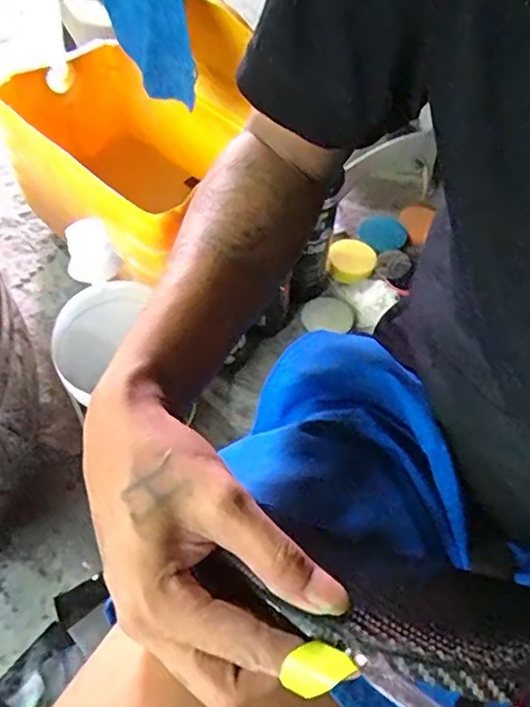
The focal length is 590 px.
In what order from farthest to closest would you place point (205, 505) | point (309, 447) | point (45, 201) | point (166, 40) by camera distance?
point (45, 201) → point (166, 40) → point (309, 447) → point (205, 505)

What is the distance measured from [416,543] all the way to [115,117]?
2.722ft

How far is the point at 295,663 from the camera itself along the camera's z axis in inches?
9.20

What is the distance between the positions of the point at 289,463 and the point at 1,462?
0.403 meters

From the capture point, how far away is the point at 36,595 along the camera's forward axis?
67.1cm

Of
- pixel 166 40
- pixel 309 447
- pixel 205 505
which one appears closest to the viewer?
pixel 205 505

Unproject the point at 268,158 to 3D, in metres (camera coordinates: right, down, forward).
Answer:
(0.002, -0.128, 0.380)

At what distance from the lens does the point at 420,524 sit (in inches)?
13.86

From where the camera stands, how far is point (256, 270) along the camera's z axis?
0.364m

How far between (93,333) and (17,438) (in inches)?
5.97

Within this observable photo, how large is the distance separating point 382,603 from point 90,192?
679 mm

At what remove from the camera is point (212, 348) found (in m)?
0.341

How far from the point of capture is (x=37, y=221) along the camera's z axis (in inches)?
39.01

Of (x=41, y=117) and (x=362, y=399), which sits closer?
(x=362, y=399)

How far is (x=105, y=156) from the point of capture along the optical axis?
0.946 meters

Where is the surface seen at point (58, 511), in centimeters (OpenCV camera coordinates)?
(-25.1, 19.2, 72.4)

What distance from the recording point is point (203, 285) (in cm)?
33.0

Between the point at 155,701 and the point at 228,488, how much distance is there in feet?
0.341

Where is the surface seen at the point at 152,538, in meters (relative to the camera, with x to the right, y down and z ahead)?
(-0.046, 0.075, 0.241)

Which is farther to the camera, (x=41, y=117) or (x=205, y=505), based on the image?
(x=41, y=117)

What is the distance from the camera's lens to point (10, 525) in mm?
690

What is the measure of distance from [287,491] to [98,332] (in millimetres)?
452

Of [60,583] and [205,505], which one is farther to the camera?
[60,583]
